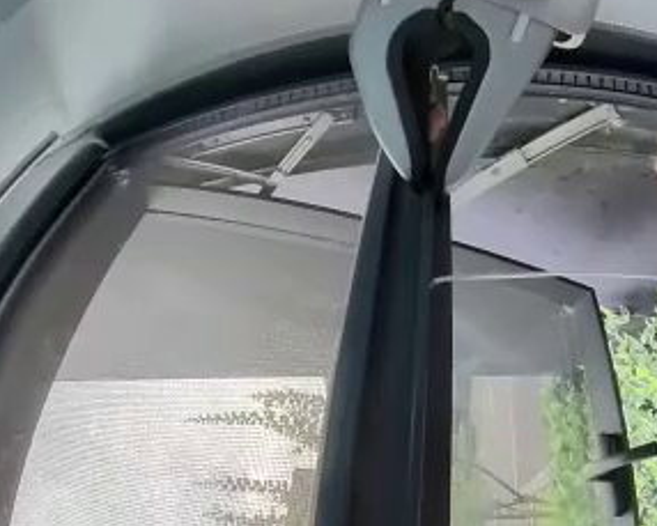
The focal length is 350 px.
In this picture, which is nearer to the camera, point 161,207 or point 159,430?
point 159,430

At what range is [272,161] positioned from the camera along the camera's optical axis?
0.527 metres

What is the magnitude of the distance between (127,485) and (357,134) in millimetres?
490

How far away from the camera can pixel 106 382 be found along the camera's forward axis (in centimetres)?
38.6

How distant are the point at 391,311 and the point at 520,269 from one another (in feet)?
1.559

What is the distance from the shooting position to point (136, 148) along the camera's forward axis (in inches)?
20.04

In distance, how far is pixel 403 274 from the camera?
0.152m

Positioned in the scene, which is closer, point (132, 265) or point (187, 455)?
point (187, 455)

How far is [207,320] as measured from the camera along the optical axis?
18.01 inches

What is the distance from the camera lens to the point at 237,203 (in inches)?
21.49

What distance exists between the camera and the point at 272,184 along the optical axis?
0.541 meters

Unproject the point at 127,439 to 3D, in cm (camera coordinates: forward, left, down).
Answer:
(34.2, 23.2, 17.4)

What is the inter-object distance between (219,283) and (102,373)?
0.619ft

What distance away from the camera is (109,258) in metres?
0.499

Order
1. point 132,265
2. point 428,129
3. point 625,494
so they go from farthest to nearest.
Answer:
point 132,265
point 625,494
point 428,129

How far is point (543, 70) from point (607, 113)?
0.104 m

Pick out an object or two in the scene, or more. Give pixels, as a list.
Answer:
- grey mesh (168,469)

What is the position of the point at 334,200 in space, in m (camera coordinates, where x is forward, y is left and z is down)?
(0.546, -0.007, -0.092)
